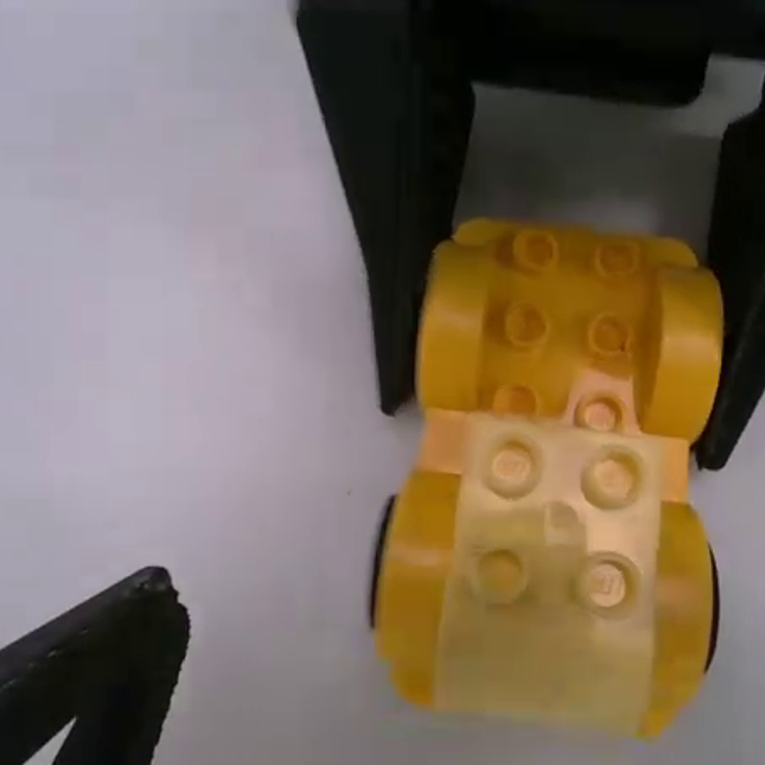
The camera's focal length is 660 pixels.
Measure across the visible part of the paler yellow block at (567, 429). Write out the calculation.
Actual span ≈ 9.1 cm
Edge pixels: (530, 717), (593, 232)
Apparent span = sqrt((593 - 530)^2 + (717 - 232)^2) = 489 px
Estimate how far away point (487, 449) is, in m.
0.11
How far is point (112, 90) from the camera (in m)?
0.17
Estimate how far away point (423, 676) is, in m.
0.11
